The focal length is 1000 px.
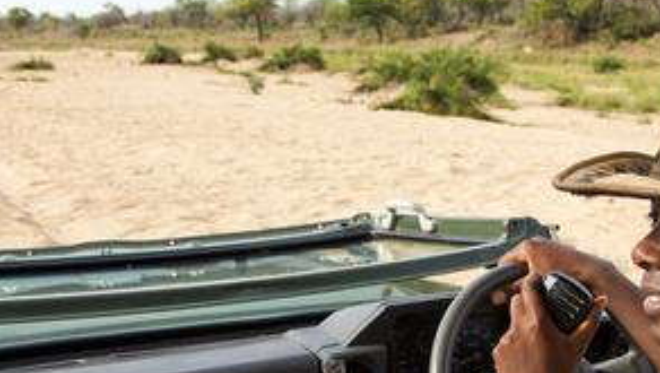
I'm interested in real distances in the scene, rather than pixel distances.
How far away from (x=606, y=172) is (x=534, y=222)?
4.55 ft

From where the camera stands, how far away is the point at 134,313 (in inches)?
117

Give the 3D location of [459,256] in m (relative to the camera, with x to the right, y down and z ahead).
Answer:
(0.43, 0.23, 3.25)

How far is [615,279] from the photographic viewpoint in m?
2.60

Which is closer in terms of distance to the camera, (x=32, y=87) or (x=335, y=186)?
(x=335, y=186)

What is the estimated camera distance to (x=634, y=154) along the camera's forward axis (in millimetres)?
2189

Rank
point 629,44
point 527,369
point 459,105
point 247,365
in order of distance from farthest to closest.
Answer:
point 629,44, point 459,105, point 247,365, point 527,369

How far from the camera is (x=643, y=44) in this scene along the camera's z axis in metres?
62.8

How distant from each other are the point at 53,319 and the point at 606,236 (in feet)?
24.4

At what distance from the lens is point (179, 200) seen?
11.2 meters

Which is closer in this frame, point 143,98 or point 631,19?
point 143,98

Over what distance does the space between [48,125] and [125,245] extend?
1486 centimetres

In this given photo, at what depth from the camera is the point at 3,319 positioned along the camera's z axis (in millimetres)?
2731

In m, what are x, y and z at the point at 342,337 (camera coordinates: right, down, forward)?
(0.04, 0.42, 2.76)

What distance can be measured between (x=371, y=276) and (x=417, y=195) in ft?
28.1

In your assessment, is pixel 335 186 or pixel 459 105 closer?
pixel 335 186

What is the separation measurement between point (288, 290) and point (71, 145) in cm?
1274

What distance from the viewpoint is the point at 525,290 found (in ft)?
6.67

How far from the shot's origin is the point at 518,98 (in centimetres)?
2740

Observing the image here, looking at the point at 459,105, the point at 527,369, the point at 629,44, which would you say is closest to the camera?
the point at 527,369

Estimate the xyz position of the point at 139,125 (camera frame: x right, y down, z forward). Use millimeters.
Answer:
(-3257, -1056, 18000)

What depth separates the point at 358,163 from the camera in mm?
13819

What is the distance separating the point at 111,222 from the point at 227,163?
148 inches
